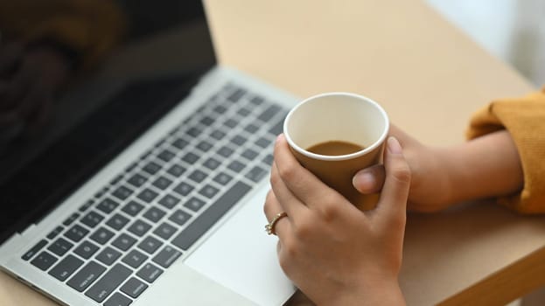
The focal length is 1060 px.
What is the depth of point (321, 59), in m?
1.08
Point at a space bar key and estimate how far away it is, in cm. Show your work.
Position in the image: (210, 216)
Endpoints: (176, 246), (247, 184)
Size in the image = √((247 − 176)² + (246 − 184)²) = 94 px
Actual size ≈ 8.0 cm
Distance = focal length × actual size ÷ size in the image = 1060 × 8.0 ÷ 94 = 90.2 cm
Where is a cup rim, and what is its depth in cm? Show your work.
Position in the image: (338, 156)
Endpoints: (283, 133), (389, 125)
Size in the image = √((389 − 283)² + (133 − 125)²) = 106 px
Actual size ≈ 7.8 cm
Distance = focal length × actual size ÷ size in the image = 1060 × 7.8 ÷ 106 = 78.0 cm
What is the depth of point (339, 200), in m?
0.80
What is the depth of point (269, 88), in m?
1.04
